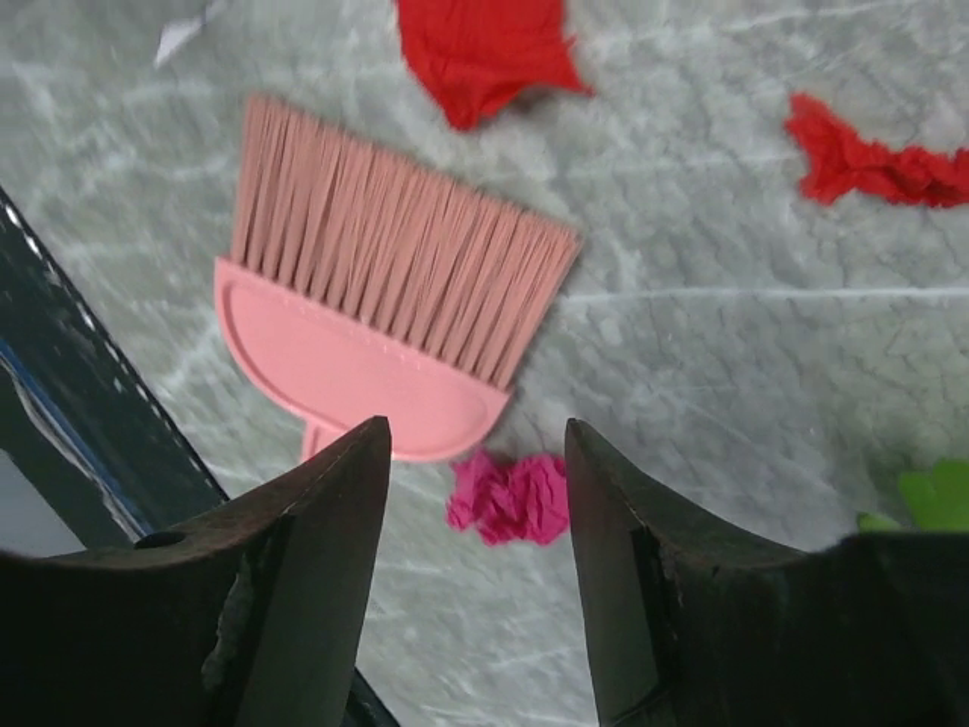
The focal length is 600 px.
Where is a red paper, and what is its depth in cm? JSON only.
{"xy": [476, 53], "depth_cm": 16.8}
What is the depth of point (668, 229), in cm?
18.1
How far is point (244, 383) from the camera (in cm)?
25.5
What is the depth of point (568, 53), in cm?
16.3
